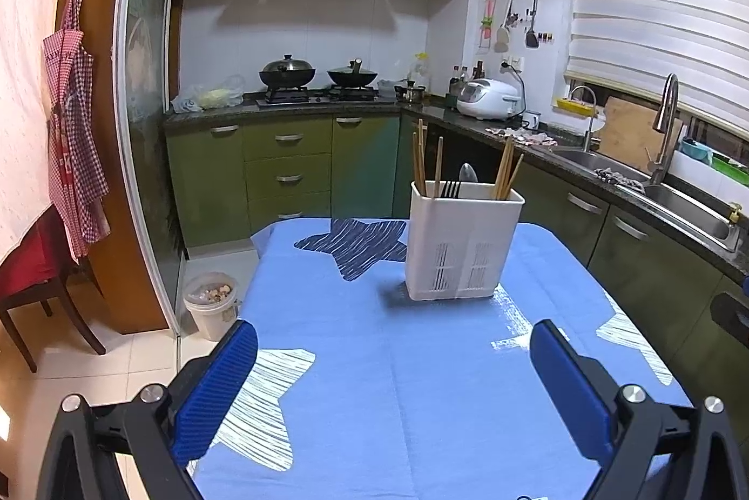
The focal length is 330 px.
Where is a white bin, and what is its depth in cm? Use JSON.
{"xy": [457, 239], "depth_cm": 41.5}
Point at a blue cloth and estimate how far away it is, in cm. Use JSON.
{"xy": [391, 429], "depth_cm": 28.0}
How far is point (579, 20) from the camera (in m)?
1.257
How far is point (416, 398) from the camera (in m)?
0.315
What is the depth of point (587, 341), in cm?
39.3
